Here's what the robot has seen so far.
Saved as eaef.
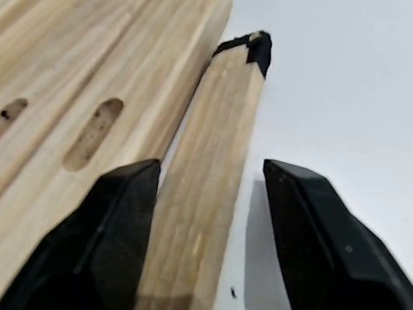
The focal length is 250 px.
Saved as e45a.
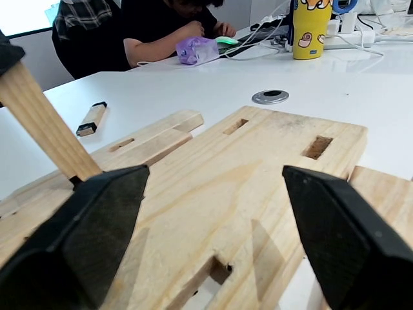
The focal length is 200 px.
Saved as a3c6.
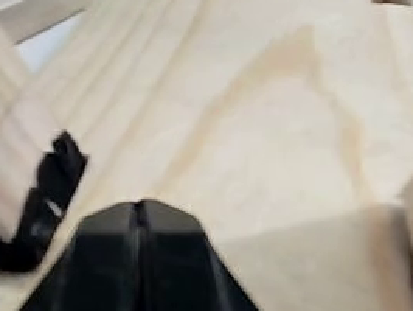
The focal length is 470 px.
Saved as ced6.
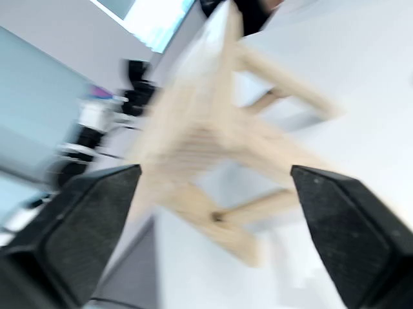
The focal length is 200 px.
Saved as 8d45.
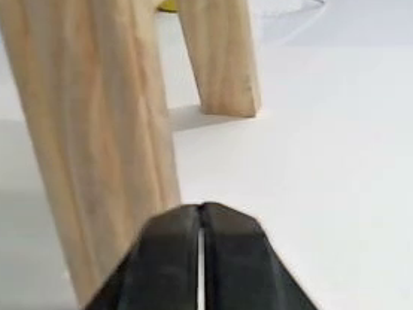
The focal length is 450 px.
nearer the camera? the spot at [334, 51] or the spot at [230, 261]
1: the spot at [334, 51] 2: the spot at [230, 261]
2
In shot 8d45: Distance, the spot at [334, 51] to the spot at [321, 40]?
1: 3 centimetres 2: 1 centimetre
1
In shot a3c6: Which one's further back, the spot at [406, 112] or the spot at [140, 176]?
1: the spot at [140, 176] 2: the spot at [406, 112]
2
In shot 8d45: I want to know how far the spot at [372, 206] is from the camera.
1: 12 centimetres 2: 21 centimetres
2
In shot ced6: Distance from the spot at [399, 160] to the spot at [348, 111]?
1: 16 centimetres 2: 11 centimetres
2
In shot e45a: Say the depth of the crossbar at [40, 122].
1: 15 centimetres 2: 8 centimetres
1
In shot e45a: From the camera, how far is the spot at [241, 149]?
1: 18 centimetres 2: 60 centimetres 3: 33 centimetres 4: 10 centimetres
1
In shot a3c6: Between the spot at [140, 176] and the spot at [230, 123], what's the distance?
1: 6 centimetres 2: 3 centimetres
2
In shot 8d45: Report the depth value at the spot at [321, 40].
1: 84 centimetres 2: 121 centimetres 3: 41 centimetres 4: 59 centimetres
3
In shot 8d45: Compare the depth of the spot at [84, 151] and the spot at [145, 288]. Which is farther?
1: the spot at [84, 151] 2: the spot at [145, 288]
1
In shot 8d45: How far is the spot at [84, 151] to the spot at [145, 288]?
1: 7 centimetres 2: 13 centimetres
1
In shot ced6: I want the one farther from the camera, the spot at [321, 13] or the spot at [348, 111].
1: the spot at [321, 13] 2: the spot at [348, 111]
1
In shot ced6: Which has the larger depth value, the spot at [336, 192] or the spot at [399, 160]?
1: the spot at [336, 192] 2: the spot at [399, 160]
2
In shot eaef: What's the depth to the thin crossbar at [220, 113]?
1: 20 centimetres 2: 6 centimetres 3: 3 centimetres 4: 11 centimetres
4
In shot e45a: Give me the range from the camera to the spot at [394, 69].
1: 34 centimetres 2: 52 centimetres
1
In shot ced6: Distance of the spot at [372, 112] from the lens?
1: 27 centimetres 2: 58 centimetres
1
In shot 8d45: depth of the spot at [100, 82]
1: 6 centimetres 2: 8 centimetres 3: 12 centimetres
3
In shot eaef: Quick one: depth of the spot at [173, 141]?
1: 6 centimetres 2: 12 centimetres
2
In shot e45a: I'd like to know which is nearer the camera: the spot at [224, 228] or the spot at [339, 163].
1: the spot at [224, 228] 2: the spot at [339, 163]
1
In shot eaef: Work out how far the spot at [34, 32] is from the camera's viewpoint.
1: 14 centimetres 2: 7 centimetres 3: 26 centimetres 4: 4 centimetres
1
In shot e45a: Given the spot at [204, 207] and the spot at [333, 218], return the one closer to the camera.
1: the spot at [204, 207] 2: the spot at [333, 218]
2
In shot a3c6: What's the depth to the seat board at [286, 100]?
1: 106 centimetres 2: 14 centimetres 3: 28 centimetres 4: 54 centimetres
2
